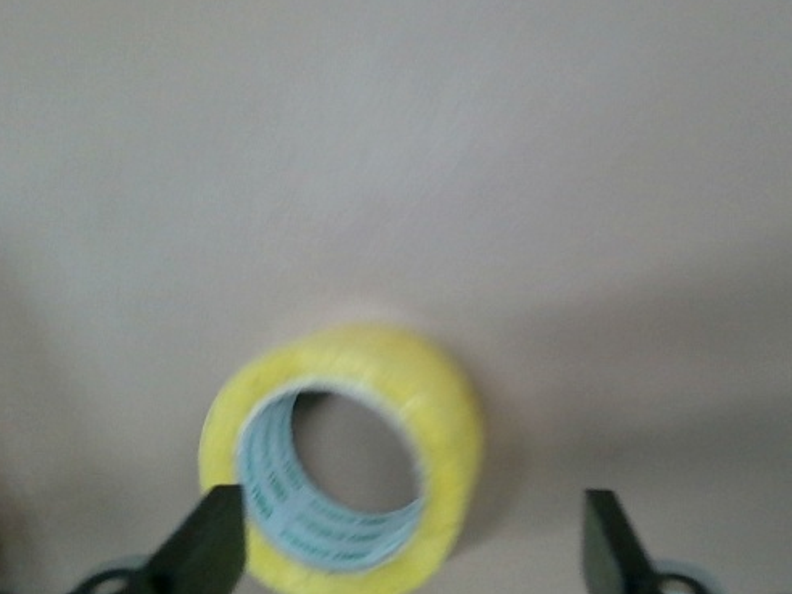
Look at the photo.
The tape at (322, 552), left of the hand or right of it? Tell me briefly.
I'm going with left.

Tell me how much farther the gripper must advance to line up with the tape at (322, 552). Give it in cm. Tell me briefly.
About 9.6 cm, forward only.

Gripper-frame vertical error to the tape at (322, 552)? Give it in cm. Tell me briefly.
About 6.9 cm down.

